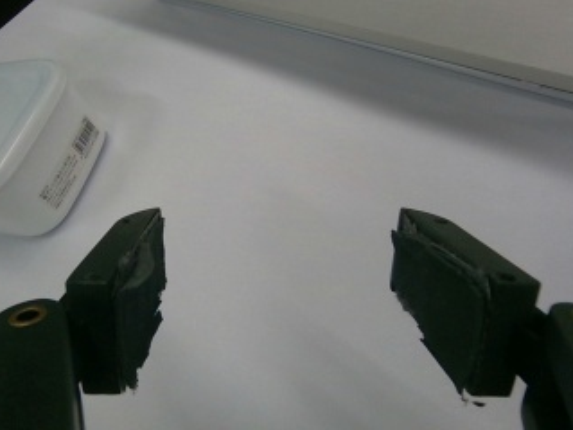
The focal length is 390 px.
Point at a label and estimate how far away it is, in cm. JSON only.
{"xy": [67, 170], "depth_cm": 26.1}
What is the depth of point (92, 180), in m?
0.285
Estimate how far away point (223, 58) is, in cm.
30.5
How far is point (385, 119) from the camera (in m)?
0.227
